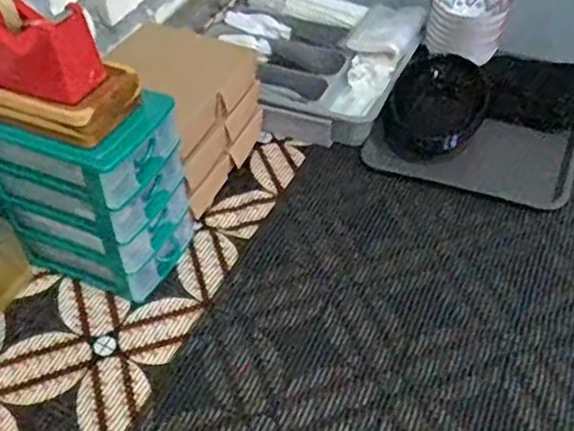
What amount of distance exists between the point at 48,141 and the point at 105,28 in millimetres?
348

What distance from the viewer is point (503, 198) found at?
0.85m

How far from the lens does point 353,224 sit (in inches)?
33.21

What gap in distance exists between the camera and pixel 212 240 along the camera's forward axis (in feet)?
2.74

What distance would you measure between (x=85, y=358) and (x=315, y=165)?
1.363 ft

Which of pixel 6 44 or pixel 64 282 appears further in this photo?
pixel 64 282

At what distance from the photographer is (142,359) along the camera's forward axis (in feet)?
2.31

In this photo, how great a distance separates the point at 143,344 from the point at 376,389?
0.874ft

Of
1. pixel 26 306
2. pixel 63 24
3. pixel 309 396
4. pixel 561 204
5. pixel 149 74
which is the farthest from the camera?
pixel 149 74

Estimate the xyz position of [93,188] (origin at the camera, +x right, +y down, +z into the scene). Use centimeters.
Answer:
(-19.5, -2.6, 64.9)

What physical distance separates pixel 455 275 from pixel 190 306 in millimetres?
321

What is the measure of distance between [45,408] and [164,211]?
25.3cm

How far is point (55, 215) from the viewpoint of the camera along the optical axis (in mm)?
720

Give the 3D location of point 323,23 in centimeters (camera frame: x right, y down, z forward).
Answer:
(6.0, -32.0, 110.8)

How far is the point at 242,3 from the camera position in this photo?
113.3cm

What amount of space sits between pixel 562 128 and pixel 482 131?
0.463 feet

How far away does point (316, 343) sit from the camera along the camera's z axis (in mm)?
715

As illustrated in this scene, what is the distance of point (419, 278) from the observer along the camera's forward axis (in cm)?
77.7

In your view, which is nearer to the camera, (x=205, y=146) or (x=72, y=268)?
(x=72, y=268)

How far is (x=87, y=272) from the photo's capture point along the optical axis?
30.35 inches

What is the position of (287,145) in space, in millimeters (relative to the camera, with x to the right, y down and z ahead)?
(0, -103, 975)

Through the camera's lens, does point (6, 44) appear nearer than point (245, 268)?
Yes

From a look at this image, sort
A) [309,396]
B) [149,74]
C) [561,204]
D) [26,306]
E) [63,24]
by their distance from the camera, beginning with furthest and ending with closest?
[149,74] → [561,204] → [26,306] → [309,396] → [63,24]
